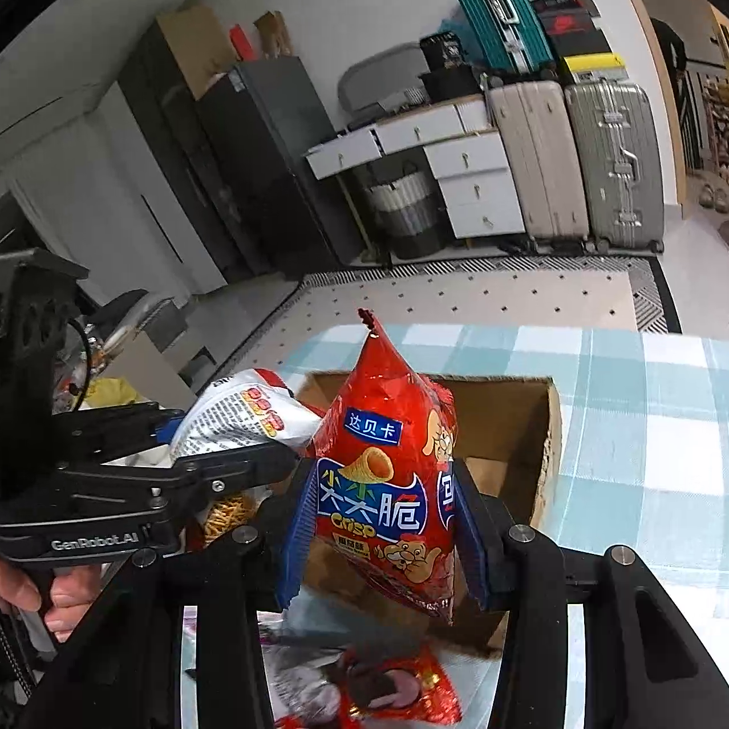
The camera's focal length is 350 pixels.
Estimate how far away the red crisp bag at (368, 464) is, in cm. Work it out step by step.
True size ≈ 3.9 cm
Edge pixels: (316, 464), (450, 466)
Size in pixels = √((450 - 316)² + (466 - 464)²) = 134 px
Depth = focal length · true size / size in pixels = 350 · 3.9 / 134 = 10.2 cm
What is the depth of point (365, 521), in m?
0.10
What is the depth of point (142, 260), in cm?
276.3
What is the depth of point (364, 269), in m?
2.12
